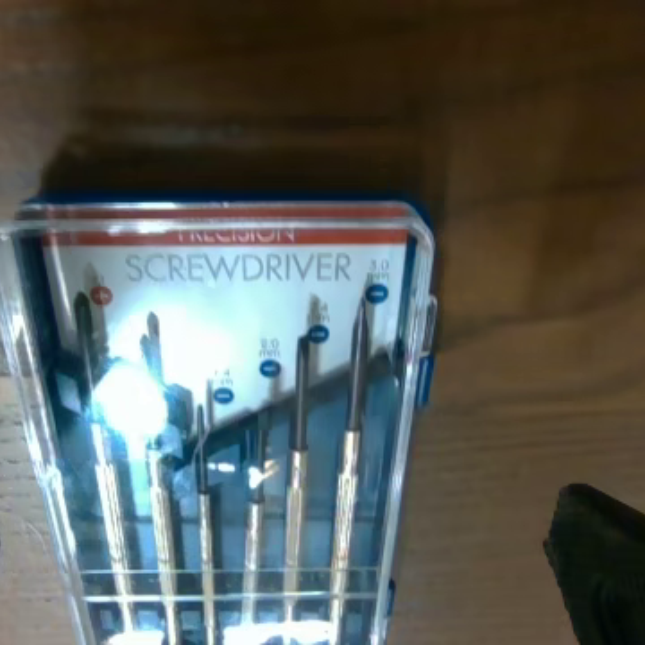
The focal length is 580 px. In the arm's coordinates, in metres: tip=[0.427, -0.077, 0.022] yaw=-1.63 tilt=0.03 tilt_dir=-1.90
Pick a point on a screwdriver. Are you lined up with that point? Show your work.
Screwdriver: pixel (350, 450)
Spot straight below the gripper: (263, 433)
Error right in the image ≈ 0.018 m
Error up in the image ≈ -0.003 m
Image right, in the arm's axes = (cos(yaw), sin(yaw)) = (cos(-1.63), sin(-1.63)) = (-0.059, -0.998)
Image up, in the arm's axes = (-sin(yaw), cos(yaw)) = (0.998, -0.059)
Move = error right × image right + error up × image up = 0.018 × (-0.059, -0.998) + (-0.003) × (0.998, -0.059) = (-0.004, -0.018) m
New position = tip + move = (0.427, -0.077) + (-0.004, -0.018) = (0.423, -0.095) m
Length of the move = √((-0.004)² + (-0.018)²) = 0.018 m
Lined up (within 0.02 m)? 0.018 < 0.02, so yes
